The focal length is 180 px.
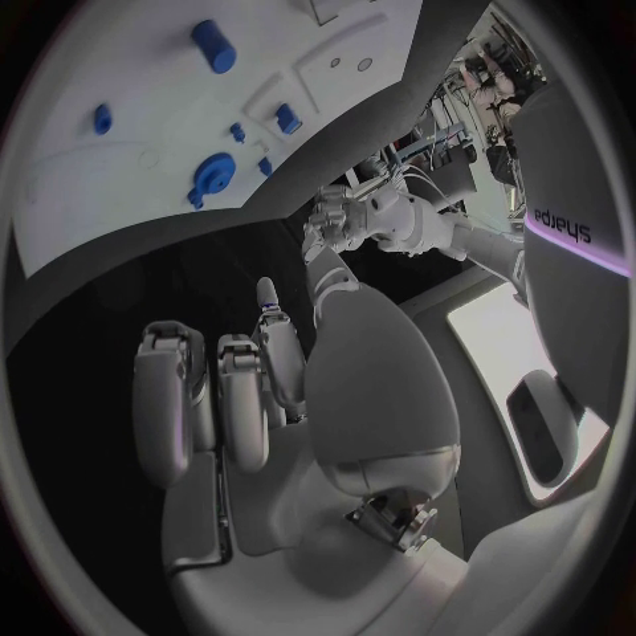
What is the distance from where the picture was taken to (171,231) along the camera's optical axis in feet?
0.765

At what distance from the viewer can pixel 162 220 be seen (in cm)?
19.2

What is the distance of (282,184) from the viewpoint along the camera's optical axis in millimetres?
411

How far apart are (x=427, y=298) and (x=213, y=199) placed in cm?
335.9

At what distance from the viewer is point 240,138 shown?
15.4cm

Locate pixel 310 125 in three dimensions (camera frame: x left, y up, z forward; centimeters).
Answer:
(0.4, 24.6, 22.2)

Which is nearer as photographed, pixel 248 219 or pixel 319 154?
pixel 319 154

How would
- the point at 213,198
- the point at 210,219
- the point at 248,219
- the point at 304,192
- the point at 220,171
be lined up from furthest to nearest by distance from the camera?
1. the point at 304,192
2. the point at 248,219
3. the point at 210,219
4. the point at 213,198
5. the point at 220,171

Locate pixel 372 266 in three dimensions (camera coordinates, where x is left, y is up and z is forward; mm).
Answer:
(-1066, 716, 3022)

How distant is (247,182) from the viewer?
0.935 ft

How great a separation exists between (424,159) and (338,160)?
4.010ft

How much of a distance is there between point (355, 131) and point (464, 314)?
8.299ft

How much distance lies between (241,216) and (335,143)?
281 millimetres

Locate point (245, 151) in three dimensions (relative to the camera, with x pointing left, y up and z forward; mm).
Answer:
(96, 190, 204)

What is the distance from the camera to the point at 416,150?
3.109 ft

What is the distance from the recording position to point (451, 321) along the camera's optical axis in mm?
2008

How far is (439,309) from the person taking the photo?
240.3cm

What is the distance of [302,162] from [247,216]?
196mm

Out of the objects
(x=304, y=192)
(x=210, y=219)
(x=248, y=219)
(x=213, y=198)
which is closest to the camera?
(x=213, y=198)

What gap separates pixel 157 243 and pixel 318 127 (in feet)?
1.045

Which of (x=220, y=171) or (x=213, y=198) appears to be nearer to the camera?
(x=220, y=171)

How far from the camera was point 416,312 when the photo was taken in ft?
8.904

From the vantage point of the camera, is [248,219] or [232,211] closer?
[232,211]
